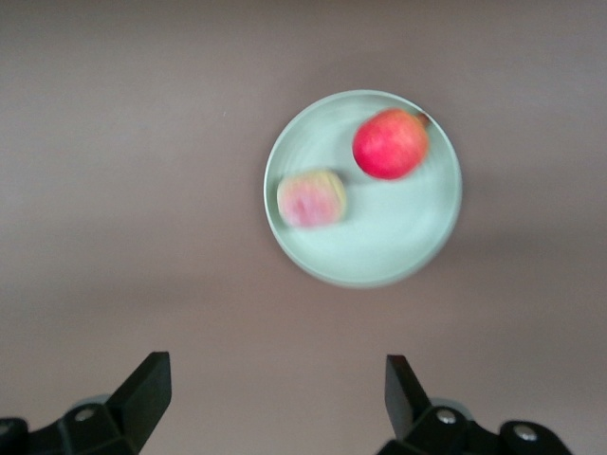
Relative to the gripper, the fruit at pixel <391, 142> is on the right.
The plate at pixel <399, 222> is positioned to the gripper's right.
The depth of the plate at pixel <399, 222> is eighteen inches.
